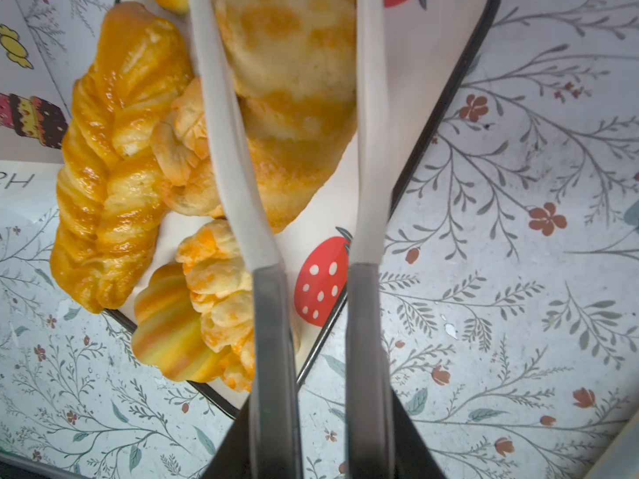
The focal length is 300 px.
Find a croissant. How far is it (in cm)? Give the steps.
Pixel: (111, 204)
Endpoints: (90, 310), (145, 10)
Apparent size = √((145 − 90)² + (310 − 10)²) = 305 px
Physical size ≈ 22.3 cm
Depth = focal length × physical size ÷ apparent size = 300 × 22.3 ÷ 305 = 21.9 cm
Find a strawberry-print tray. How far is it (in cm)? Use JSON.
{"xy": [442, 5], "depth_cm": 17.7}
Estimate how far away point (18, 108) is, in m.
0.250
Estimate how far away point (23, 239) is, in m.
0.326
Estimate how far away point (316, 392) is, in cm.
23.2
